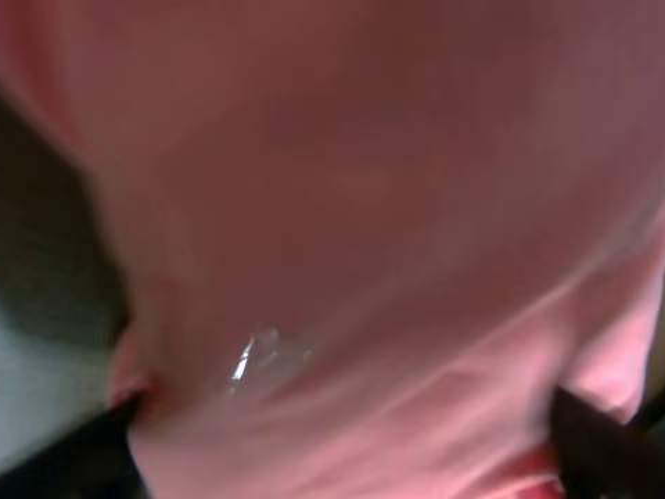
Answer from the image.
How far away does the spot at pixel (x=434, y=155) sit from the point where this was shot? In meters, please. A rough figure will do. Depth: 0.09 meters.
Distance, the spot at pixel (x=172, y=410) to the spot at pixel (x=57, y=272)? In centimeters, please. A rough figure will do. Roughly 4 centimeters.
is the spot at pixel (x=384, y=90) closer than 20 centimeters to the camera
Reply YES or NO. YES
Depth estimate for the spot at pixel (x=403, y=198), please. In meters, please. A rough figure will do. Around 0.09 meters.
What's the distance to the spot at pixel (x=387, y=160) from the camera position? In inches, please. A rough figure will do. It's about 3 inches away.
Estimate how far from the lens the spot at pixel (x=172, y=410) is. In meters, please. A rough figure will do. Close to 0.08 meters.
